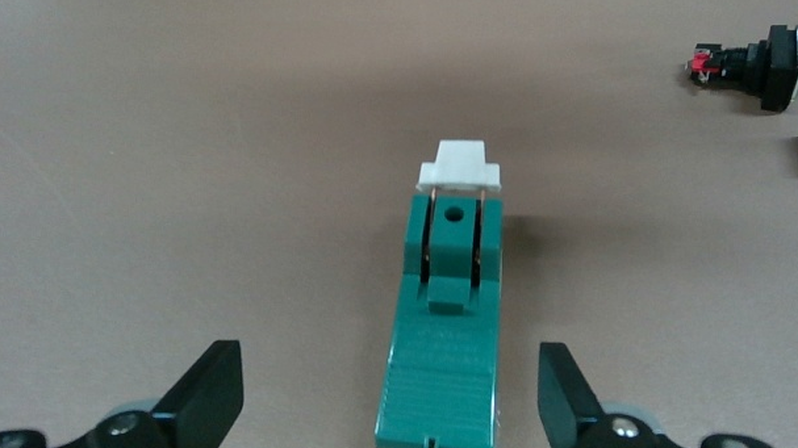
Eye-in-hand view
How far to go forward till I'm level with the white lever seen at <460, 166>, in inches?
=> 3.2 inches
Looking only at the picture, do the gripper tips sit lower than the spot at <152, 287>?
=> yes
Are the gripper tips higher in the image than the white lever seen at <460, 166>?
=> no
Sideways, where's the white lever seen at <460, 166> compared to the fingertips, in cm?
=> right 2.8 centimeters
